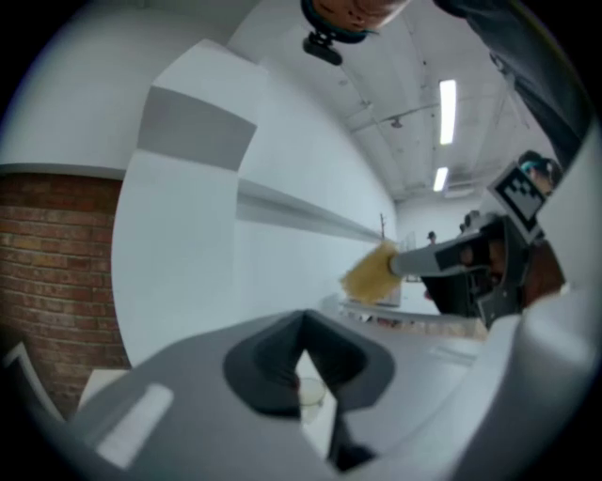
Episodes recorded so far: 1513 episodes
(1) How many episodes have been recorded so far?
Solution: So far, 1513 episodes have been recorded.
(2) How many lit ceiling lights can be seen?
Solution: Two lit ceiling lights can be seen.
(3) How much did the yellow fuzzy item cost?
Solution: I can't tell from the photo what the yellow fuzzy item cost.
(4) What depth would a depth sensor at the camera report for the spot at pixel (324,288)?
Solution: 46.2 inches.
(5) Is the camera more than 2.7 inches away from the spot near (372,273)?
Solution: Yes.
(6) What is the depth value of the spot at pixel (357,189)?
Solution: 63.5 inches.
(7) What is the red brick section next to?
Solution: The red brick section is next to a white wall.
